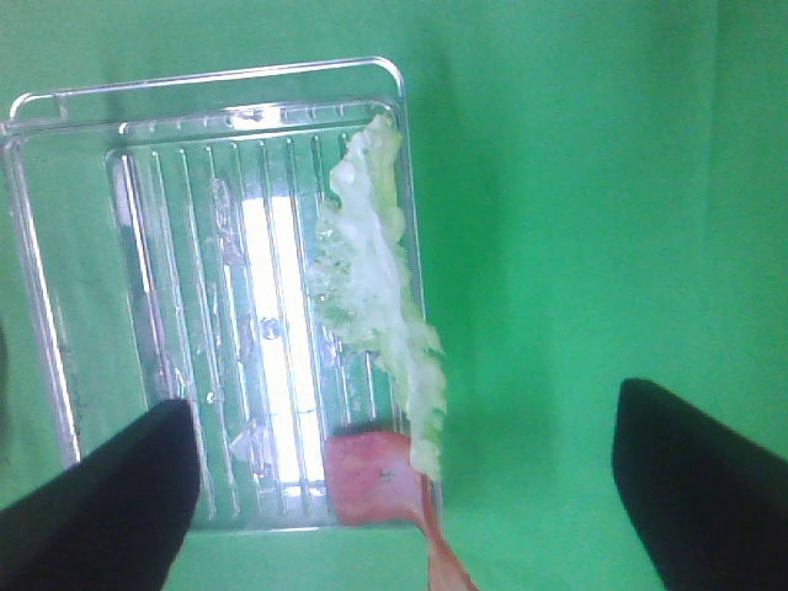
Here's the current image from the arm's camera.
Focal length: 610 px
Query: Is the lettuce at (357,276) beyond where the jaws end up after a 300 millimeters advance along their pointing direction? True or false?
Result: false
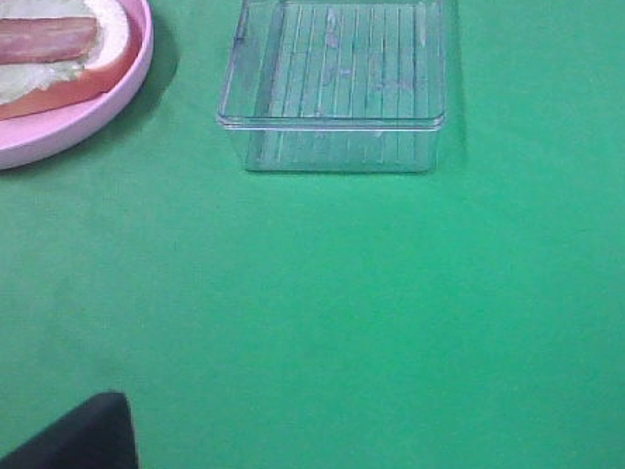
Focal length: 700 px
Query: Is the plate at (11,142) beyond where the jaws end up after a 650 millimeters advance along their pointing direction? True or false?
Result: false
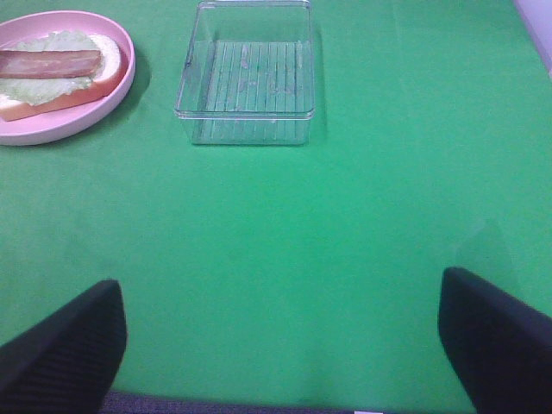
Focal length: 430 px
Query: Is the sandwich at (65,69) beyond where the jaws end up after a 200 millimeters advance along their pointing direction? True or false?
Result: true
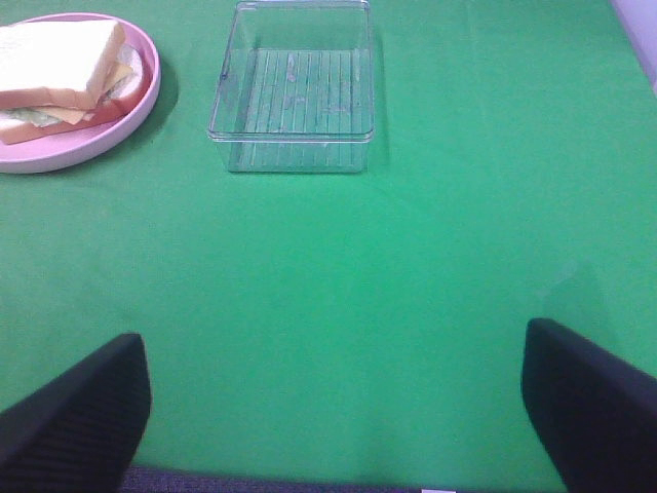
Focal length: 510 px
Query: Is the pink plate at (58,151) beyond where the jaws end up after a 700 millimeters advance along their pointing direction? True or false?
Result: false
